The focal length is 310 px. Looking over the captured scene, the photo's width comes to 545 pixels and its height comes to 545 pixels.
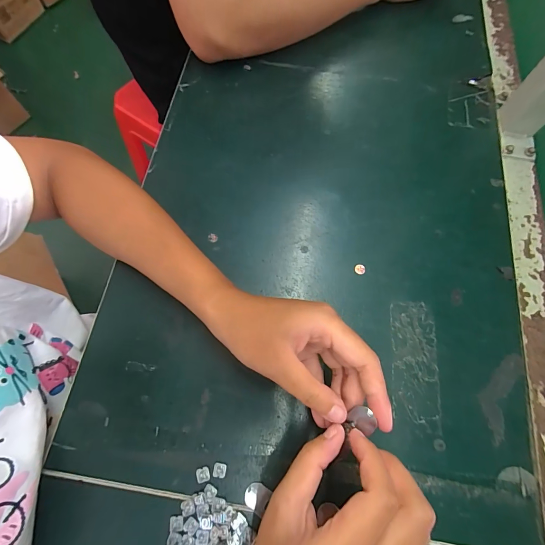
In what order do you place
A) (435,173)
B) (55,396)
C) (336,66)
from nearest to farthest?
(55,396) < (435,173) < (336,66)

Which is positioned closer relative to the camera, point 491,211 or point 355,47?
point 491,211

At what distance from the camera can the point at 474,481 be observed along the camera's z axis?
0.25 meters

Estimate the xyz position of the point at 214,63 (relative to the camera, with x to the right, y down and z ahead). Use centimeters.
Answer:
(-7.6, -27.5, 40.4)

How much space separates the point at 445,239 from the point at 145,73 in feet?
1.98

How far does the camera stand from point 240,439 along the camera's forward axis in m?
0.26

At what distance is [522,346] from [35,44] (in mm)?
2192

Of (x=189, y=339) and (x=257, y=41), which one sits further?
(x=257, y=41)

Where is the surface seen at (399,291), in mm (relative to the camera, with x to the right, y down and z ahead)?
(127, 19, 305)

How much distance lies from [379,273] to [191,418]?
223mm

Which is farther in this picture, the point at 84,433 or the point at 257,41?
the point at 257,41

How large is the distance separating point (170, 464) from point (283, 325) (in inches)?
6.22

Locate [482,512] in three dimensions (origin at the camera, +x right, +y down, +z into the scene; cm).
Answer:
(16.7, 19.1, 24.4)

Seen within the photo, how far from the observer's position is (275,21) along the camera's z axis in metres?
0.37

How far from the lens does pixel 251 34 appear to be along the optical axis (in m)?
0.37

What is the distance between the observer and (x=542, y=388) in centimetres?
27.8

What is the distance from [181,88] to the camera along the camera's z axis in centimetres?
38.9

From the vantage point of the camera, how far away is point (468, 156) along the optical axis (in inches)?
14.47

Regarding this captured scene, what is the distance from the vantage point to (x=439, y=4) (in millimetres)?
467

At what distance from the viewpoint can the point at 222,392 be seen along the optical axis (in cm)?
27.1

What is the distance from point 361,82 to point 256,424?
1.389 feet

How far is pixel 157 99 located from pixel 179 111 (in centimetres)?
32.1

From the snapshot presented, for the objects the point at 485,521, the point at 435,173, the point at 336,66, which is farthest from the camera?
the point at 336,66
